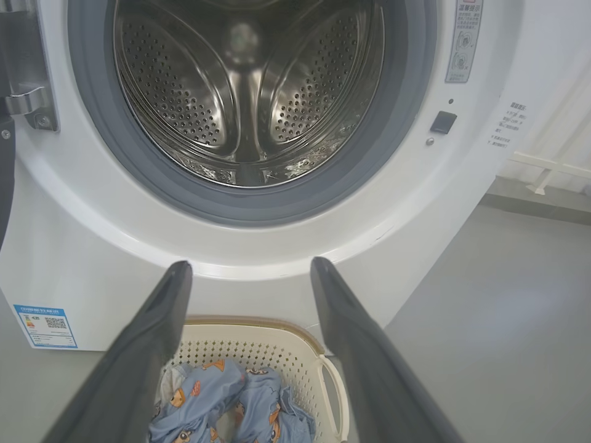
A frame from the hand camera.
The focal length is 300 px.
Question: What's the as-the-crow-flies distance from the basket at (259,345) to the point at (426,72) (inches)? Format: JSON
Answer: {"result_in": 16.5}

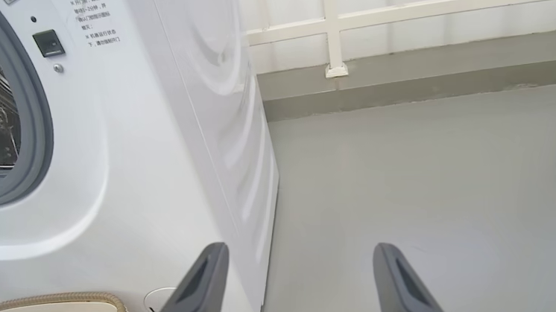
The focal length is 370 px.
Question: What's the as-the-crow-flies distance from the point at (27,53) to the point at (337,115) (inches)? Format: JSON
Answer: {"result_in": 35.9}

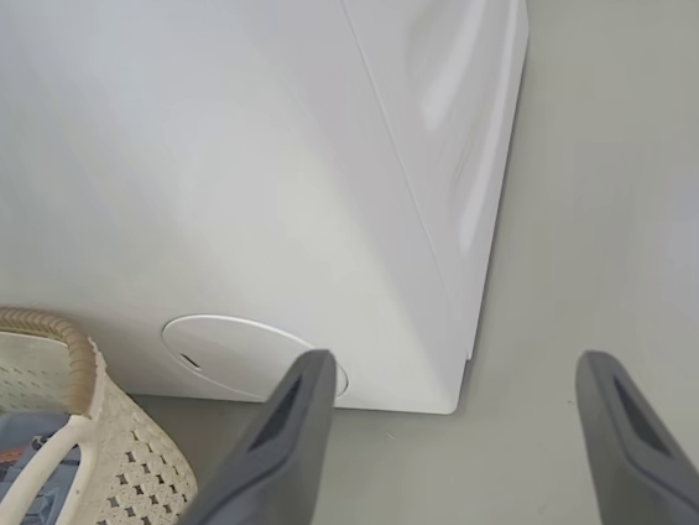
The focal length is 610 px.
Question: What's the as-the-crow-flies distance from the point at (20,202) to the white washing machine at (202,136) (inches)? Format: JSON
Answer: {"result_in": 4.4}

